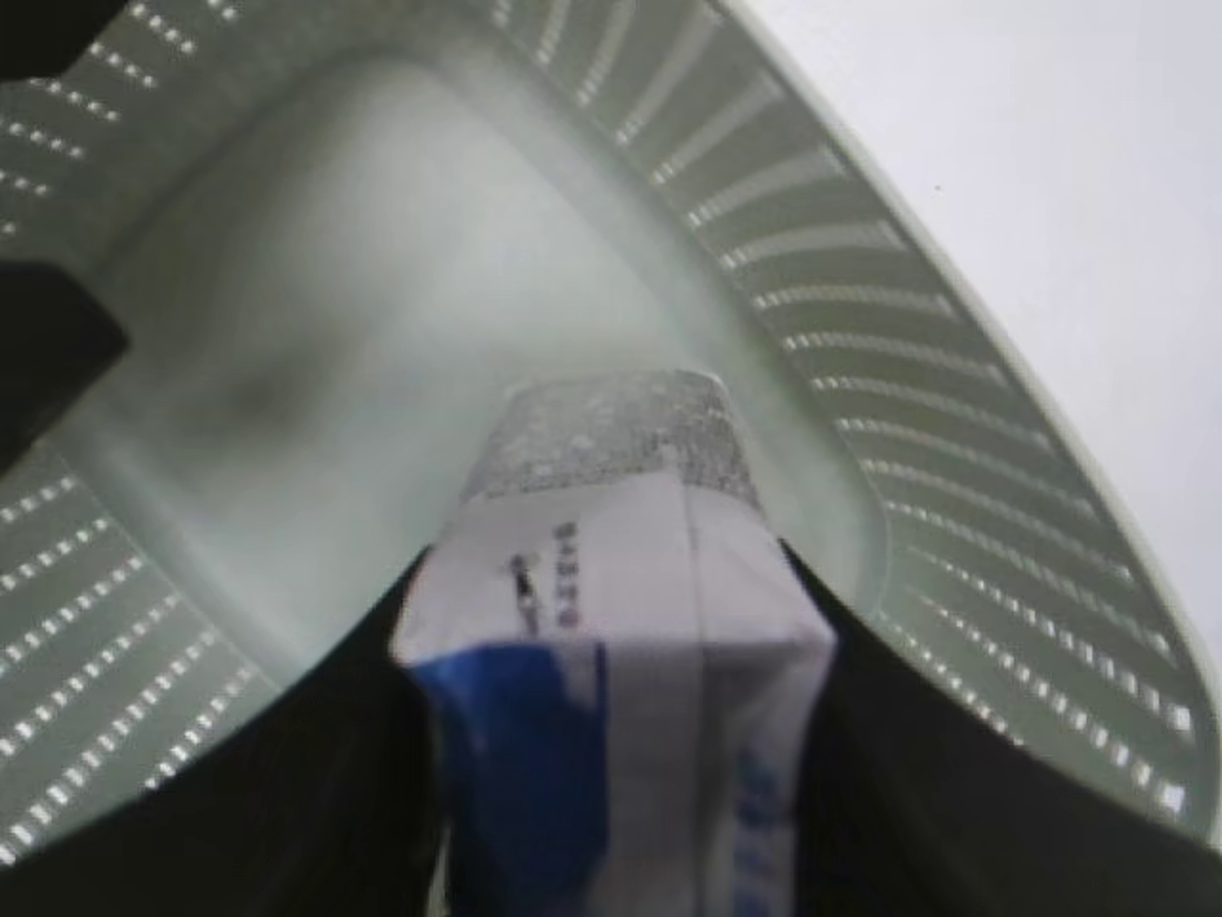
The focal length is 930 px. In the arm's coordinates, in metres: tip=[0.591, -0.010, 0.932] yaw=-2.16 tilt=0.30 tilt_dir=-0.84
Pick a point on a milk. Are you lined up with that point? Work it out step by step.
Milk: pixel (611, 648)
Where the gripper would land: (606, 620)
Offset right in the picture ≈ -0.004 m
Offset up in the picture ≈ 0.011 m (as if seen from straight overhead; perspective puts the point's pixel below the landing spot)
Picture right, in the arm's axes = (cos(yaw), sin(yaw)) = (cos(-2.16), sin(-2.16)) = (-0.556, -0.831)
Picture up, in the arm's axes = (-sin(yaw), cos(yaw)) = (0.831, -0.556)
Move = offset right * picture right + offset up * picture up = -0.004 * (-0.556, -0.831) + 0.011 * (0.831, -0.556) = (0.011, -0.003) m
Goal = tip + move = (0.591, -0.010) + (0.011, -0.003) = (0.602, -0.013) m
Distance to move = sqrt(0.011^2 + (-0.003)^2) = 0.011 m
Lined up (within 0.02 m)? 0.011 < 0.02, so yes
